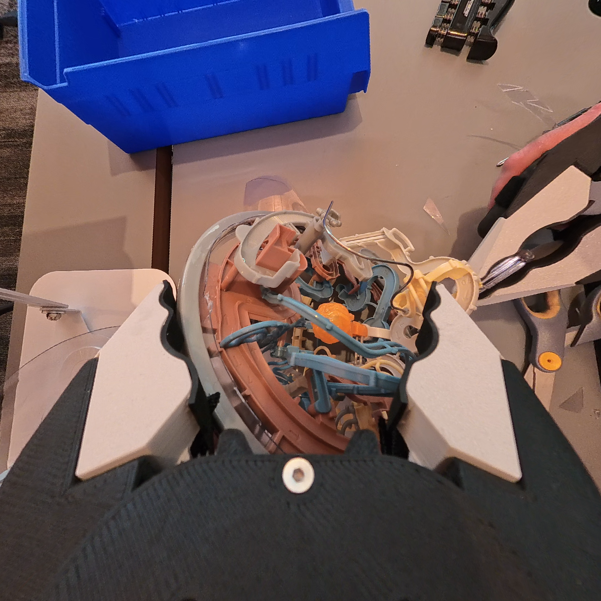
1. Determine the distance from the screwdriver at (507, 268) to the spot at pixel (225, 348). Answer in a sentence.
The straight-line distance between the screwdriver at (507, 268) and the spot at pixel (225, 348) is 20.0 cm.
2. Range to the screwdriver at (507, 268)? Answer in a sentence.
Measured from the camera, the screwdriver at (507, 268) is 18.2 cm away.
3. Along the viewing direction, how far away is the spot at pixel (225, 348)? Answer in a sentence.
Measured from the camera, the spot at pixel (225, 348) is 11.2 cm away.
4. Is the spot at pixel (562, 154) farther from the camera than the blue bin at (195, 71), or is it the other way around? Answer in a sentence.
Checking the spot at pixel (562, 154) against the blue bin at (195, 71), the farther from the camera turns out to be the blue bin at (195, 71).
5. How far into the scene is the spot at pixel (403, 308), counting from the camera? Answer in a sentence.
Measured from the camera, the spot at pixel (403, 308) is 15.2 cm away.
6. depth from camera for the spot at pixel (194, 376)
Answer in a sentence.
The spot at pixel (194, 376) appears at a camera distance of 7.4 cm.
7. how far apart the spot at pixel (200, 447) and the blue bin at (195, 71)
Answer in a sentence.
The direct distance between the spot at pixel (200, 447) and the blue bin at (195, 71) works out to 28.5 cm.
